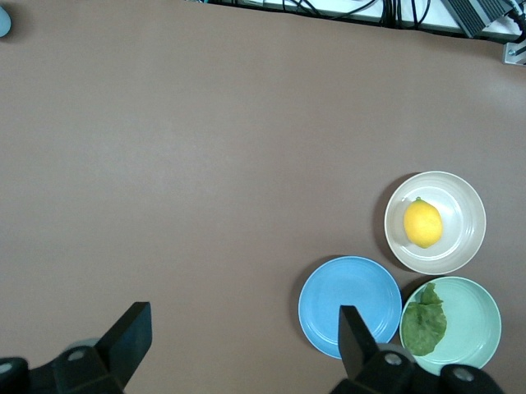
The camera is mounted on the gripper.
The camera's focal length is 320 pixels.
The distance between the lens and the lemon is 570 mm.
Edge to edge, the lemon spans 72 mm.
The cream plate at pixel column 460, row 205 measures 199 mm across.
Looking through the camera, the mint plate at pixel column 473, row 323 is about 624 mm away.
Measured from the camera, the lettuce is 612 mm away.
